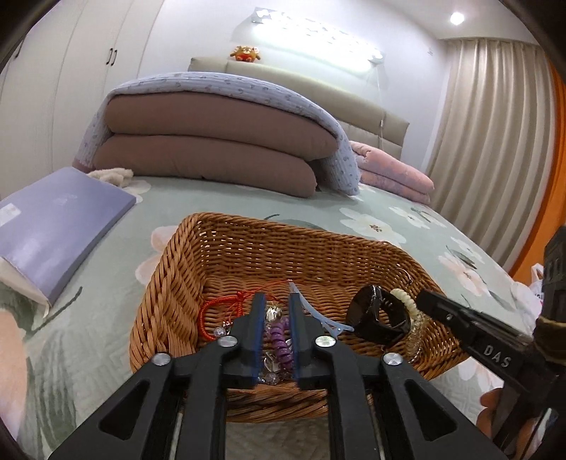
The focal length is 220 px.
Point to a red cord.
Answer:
[215,308]

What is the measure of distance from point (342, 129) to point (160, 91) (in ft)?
1.621

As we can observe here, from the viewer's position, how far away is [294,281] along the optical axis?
24.5cm

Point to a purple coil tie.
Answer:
(279, 339)

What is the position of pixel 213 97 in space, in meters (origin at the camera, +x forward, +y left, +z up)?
(0.418, 0.154, 0.342)

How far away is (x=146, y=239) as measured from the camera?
25.6 cm

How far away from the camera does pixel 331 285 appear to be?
0.257 metres

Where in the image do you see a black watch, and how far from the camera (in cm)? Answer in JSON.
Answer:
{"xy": [378, 314], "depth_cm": 16.2}

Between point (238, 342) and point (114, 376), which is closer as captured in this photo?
point (238, 342)

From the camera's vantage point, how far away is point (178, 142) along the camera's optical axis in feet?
1.442

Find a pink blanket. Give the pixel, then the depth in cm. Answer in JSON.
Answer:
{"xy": [393, 173], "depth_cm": 112.1}

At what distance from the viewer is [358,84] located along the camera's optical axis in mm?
1449

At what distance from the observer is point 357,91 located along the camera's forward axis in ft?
4.865

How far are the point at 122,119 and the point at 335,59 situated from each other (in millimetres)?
1793

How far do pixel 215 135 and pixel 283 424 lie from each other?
0.541m

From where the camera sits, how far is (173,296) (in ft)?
0.435

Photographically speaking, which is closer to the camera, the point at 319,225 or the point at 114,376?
the point at 114,376

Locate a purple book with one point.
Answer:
(53,226)

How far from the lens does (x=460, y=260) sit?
1.718 feet

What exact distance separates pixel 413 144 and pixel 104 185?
2413 mm

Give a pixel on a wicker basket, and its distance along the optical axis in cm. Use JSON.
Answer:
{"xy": [283, 226], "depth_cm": 23.6}

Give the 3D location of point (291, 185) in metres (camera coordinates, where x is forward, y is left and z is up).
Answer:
(0.549, -0.032, 0.147)

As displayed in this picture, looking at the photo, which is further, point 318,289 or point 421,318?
point 318,289
